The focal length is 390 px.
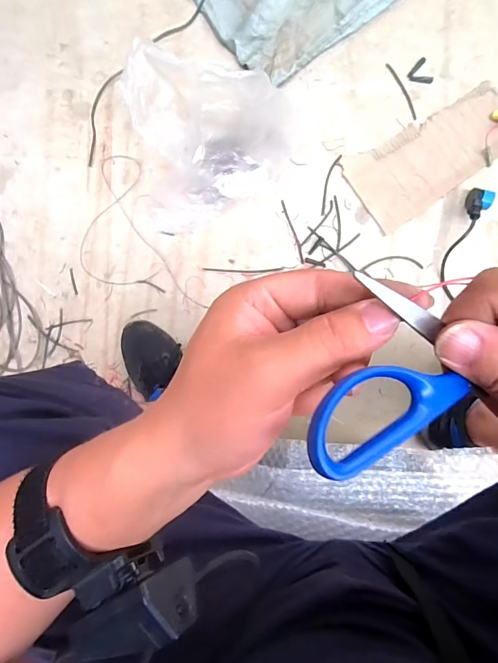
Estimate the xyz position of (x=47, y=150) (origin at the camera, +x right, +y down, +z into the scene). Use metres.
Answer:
(-0.395, -0.354, 0.761)

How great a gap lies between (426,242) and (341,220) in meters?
0.16

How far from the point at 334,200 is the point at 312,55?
26.4 cm

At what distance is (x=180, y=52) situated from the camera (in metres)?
0.72

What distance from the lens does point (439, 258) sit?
0.69 m

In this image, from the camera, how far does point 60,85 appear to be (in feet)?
2.47

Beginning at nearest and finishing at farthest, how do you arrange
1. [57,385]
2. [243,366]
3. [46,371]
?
[243,366] < [57,385] < [46,371]

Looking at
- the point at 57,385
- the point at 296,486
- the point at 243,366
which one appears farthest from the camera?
the point at 296,486

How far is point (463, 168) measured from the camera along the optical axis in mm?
691

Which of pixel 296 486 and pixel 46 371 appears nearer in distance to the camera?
pixel 46 371

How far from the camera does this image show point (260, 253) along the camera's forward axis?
28.06 inches

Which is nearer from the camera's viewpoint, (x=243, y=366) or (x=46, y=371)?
(x=243, y=366)

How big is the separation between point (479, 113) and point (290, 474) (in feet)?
2.29

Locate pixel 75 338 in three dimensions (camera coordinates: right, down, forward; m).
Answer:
(-0.339, 0.013, 0.760)

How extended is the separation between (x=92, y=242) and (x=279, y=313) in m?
0.68

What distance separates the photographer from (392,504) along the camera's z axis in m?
0.48

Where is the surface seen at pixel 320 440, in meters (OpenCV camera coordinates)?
(0.024, 0.036, 0.128)

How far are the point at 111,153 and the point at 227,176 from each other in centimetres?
24.2

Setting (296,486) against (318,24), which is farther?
(318,24)

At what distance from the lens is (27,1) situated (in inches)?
29.57

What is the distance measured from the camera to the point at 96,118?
2.455 feet

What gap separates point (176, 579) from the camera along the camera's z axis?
19.0cm

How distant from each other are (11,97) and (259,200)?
1.738ft
